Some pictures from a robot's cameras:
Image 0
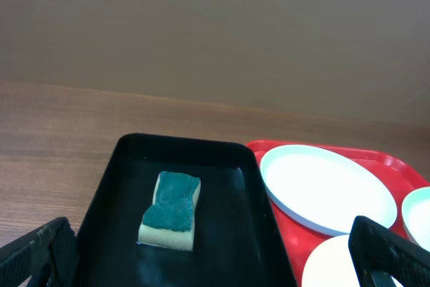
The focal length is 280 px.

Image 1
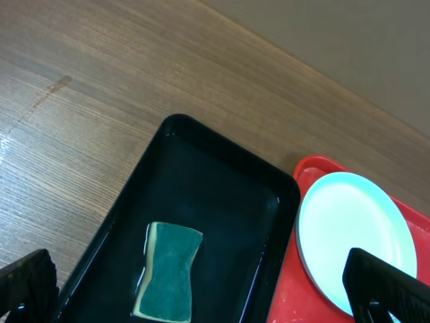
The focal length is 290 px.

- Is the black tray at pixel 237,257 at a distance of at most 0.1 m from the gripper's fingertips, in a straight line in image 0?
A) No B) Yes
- A)
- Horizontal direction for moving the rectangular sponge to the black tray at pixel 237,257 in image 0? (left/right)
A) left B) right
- B)
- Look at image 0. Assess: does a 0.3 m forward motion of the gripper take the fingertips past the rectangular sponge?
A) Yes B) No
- A)
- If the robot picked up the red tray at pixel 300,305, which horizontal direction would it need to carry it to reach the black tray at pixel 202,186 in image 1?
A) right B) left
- B)
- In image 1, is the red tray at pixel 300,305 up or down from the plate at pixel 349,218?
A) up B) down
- B)
